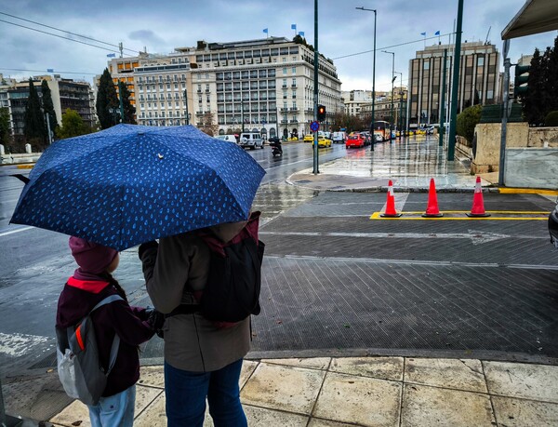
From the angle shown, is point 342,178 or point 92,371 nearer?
point 92,371

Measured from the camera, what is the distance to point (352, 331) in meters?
4.18

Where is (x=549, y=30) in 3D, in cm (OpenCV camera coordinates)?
(481, -326, 776)

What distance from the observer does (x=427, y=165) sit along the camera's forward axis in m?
21.9

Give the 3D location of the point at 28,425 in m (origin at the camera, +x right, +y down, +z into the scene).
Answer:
(-1.48, 1.25, 2.57)

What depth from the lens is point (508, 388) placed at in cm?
313

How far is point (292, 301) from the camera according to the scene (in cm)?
499

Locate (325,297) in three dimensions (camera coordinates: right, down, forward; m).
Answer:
(0.54, 0.98, 5.09)

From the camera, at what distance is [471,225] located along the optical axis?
8.52 metres

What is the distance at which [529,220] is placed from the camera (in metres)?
8.69

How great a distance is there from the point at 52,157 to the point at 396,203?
10.4m

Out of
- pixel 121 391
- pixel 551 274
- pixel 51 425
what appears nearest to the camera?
pixel 121 391

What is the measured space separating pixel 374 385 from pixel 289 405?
2.17 feet

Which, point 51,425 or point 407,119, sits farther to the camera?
point 407,119

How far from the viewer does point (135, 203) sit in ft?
5.79

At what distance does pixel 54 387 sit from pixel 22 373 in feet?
1.55

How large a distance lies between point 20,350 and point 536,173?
13560 mm

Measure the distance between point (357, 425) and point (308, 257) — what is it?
4.13 m

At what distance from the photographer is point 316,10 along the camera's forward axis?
1844 centimetres

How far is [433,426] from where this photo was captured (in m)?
2.73

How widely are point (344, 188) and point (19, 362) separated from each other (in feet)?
39.1

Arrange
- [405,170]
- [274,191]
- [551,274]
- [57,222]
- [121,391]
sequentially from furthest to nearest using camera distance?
1. [405,170]
2. [274,191]
3. [551,274]
4. [121,391]
5. [57,222]

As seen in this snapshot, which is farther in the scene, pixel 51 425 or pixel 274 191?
pixel 274 191
